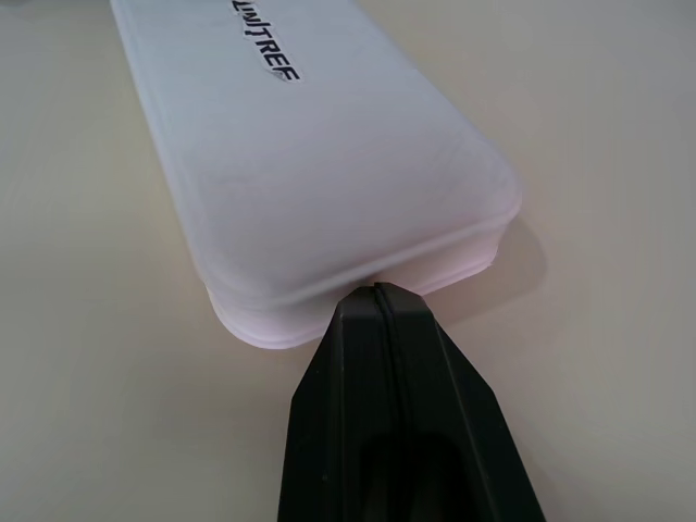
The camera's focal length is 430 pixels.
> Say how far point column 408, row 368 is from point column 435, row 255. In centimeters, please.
About 3.7 cm apart.
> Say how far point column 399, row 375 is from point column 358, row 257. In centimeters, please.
About 3.2 cm apart.
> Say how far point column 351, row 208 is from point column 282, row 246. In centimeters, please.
About 1.8 cm apart.
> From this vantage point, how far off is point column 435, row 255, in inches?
3.7 in from the camera.
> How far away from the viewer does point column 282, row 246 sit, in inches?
3.5 in, roughly.
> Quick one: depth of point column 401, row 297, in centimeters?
Depth: 7.9 cm.
